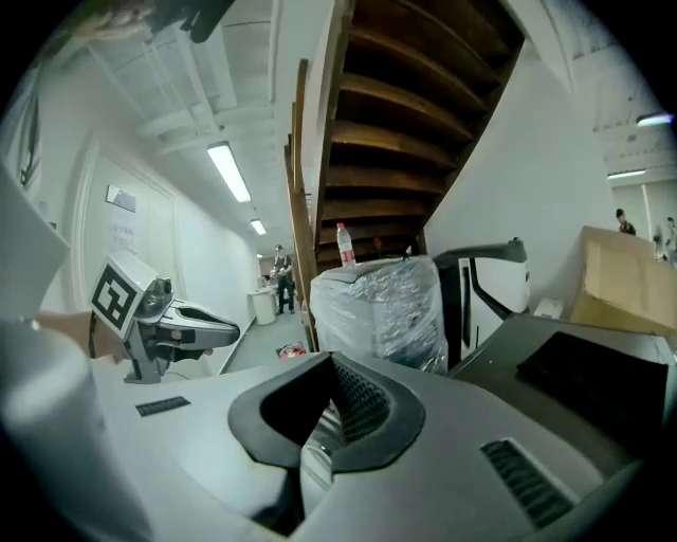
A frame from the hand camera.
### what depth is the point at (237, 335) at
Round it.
0.2 m

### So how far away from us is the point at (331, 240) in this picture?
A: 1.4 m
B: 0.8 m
A

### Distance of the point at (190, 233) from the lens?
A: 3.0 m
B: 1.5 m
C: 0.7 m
B

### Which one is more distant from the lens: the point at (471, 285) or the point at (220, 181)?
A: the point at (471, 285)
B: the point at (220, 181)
B

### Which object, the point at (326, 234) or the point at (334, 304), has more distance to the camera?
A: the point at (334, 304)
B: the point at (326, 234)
B

